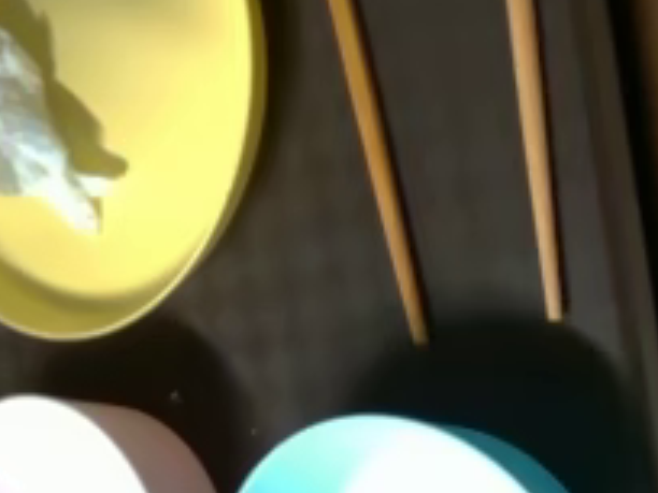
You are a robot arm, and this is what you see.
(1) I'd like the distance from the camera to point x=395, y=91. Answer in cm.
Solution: Approx. 32.5 centimetres.
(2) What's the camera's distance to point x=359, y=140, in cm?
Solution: Approx. 33.3 centimetres.
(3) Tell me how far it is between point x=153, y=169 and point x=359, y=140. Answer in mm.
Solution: Approx. 85 millimetres.
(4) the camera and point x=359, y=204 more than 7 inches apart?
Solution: Yes.
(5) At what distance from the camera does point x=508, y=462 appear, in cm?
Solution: Approx. 27.2 centimetres.
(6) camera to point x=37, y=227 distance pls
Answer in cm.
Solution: Approx. 41.1 centimetres.
